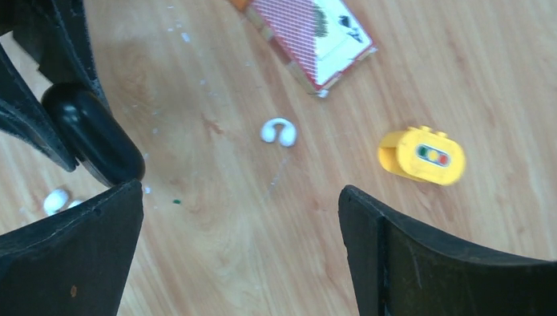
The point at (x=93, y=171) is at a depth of 175 millimetres.
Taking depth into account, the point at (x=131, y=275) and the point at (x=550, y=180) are 400 millimetres apart.
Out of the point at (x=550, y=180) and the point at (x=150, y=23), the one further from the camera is the point at (x=550, y=180).
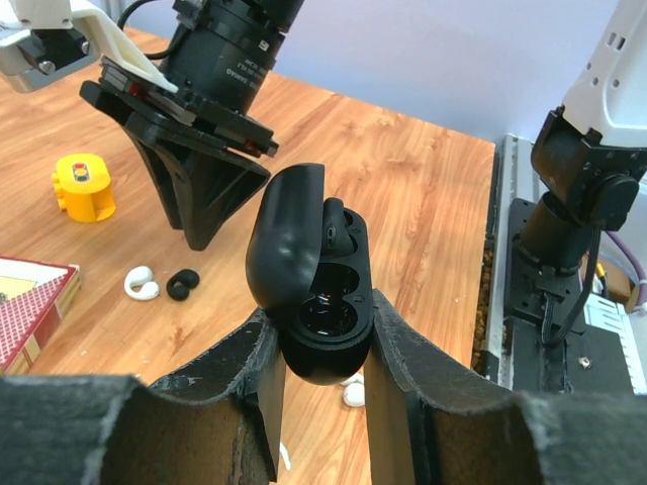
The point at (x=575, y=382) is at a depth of 81 millimetres.
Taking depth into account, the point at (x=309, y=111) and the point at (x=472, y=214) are 277 millimetres apart.
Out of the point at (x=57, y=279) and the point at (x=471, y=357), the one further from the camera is the point at (x=471, y=357).
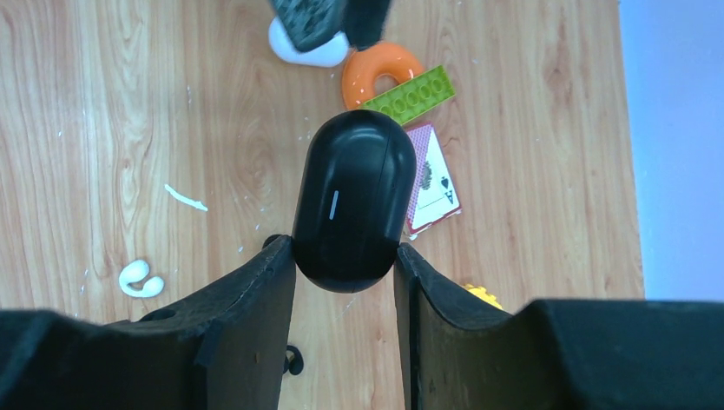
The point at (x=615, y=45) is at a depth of 533 millimetres.
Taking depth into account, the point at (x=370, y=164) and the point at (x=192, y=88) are 213 millimetres apart.
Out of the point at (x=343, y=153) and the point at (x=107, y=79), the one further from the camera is the point at (x=107, y=79).
